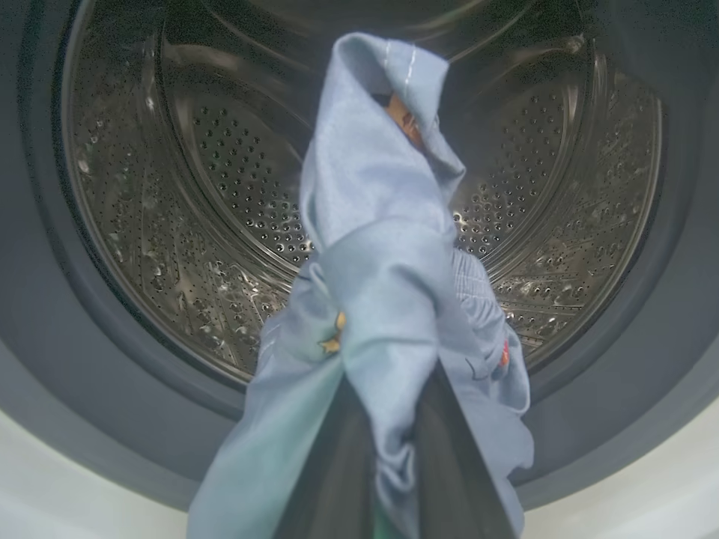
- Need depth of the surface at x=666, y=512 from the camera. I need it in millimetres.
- I'd say 186 millimetres.
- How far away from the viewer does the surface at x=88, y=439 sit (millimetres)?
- Close to 177 millimetres.
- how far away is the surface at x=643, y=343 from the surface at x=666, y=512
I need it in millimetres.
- Roughly 123 millimetres.
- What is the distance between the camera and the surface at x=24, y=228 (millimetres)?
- The depth is 166 millimetres.
